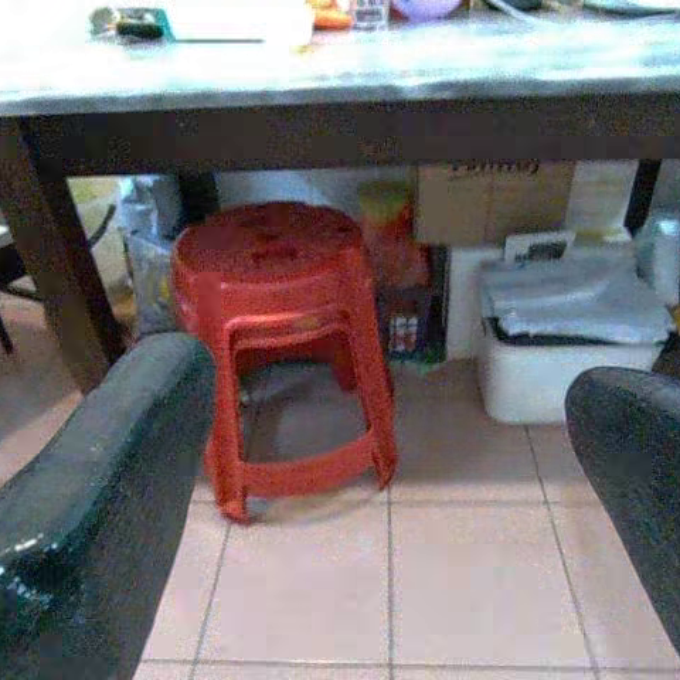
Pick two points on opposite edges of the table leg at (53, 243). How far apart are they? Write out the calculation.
Real span ≈ 8.4 cm
Endpoints: (22, 257), (82, 231)
Apparent span = sqrt((82 - 22)^2 + (257 - 231)^2) = 65 px
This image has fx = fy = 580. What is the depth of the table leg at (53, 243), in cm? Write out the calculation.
Depth = focal length * real span / apparent span = 580 * 8.4 / 65 = 75.0 cm
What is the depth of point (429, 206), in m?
1.159
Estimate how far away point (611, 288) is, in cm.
110.5
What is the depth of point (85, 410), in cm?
7.3
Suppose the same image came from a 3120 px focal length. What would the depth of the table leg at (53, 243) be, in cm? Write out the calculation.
Depth = focal length * real span / apparent span = 3120 * 8.4 / 65 = 403.2 cm
